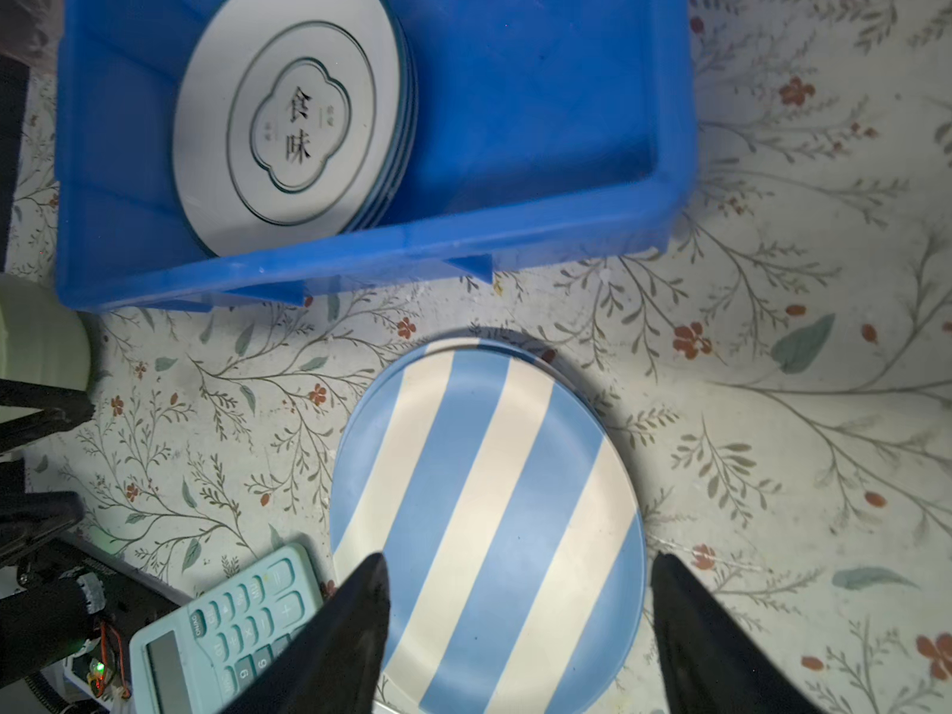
[INFO] Image up/down needed from the gripper's centerline for the mint-green calculator: down
[INFO] fingertips to the blue-white striped plate at <482, 484>: 15.3 cm
[INFO] the mint-green calculator forward distance from tips along the gripper's axis: 10.6 cm
[INFO] L/R of the mint-green calculator w.r.t. gripper: left
